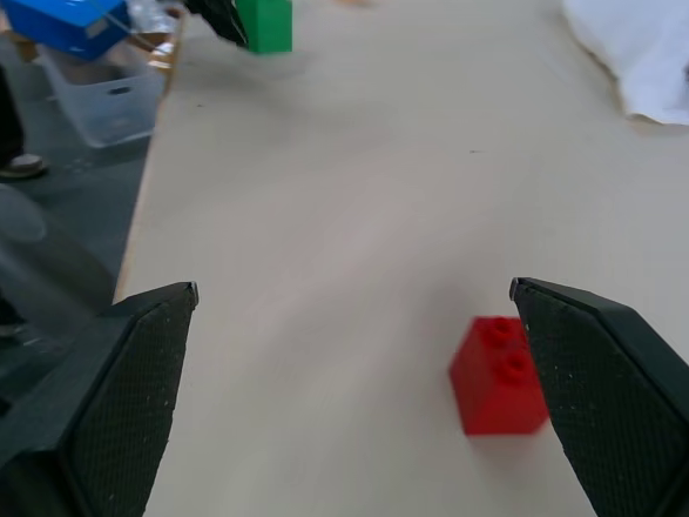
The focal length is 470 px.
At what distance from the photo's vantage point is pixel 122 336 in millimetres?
69

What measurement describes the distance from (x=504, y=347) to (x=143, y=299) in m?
0.14

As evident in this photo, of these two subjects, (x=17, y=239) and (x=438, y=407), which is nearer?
(x=438, y=407)

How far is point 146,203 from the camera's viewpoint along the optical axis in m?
0.27

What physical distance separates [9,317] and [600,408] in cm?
48.8

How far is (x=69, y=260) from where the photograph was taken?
47.2 centimetres

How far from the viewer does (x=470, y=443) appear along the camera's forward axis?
18.5cm

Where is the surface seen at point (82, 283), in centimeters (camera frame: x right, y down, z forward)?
(-27.8, 2.7, 48.6)

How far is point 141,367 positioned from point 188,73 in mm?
372

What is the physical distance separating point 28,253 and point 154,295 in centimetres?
41.3

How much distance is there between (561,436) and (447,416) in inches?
4.55

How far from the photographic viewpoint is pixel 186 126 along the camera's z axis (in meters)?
0.33

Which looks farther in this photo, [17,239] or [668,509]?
[17,239]

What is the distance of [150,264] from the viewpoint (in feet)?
0.78

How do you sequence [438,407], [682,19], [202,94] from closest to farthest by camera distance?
[438,407] → [202,94] → [682,19]

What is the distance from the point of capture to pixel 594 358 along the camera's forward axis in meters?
0.07

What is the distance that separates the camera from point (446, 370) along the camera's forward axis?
210mm

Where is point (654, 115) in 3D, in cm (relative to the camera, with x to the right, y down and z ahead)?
(27.8, -12.8, 41.6)

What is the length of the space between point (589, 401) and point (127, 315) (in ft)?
0.25

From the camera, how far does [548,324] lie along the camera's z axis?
0.09 meters

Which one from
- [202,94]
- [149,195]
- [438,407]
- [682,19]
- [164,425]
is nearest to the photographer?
[164,425]

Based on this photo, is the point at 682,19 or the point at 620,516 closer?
the point at 620,516

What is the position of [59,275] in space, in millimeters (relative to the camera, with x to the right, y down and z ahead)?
(-285, 17, 456)
